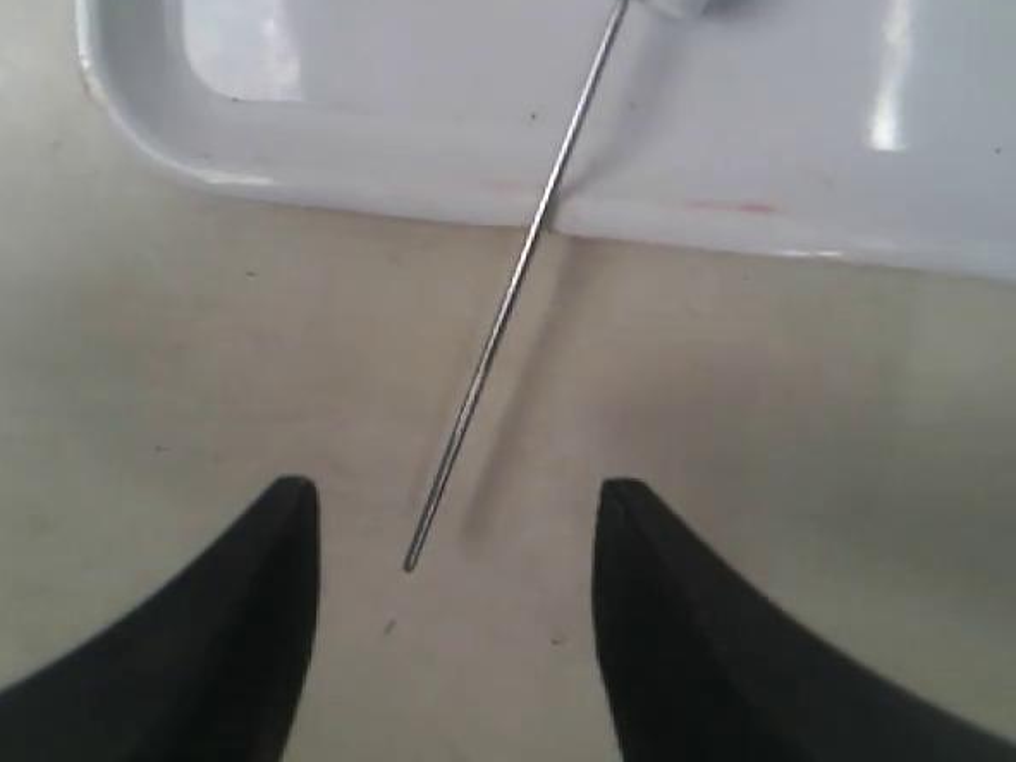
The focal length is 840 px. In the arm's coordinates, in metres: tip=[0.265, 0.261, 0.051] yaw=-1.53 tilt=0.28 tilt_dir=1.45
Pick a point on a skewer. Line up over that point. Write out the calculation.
Skewer: at (497, 332)
Spot straight below the gripper: (538, 377)
Error right in the picture ~ -0.009 m
Error up in the picture ~ 0.009 m
Picture right, in the arm's axes = (cos(yaw), sin(yaw)) = (cos(-1.53), sin(-1.53)) = (0.041, -0.999)
Picture up, in the arm's axes = (-sin(yaw), cos(yaw)) = (0.999, 0.041)
Move = error right * picture right + error up * picture up = -0.009 * (0.041, -0.999) + 0.009 * (0.999, 0.041) = (0.009, 0.009) m
New position = tip + move = (0.265, 0.261) + (0.009, 0.009) = (0.274, 0.270) m
Length of the move = sqrt(0.009**2 + 0.009**2) = 0.013 m
Lined up already (within 0.02 m)? 0.013 < 0.02, so yes
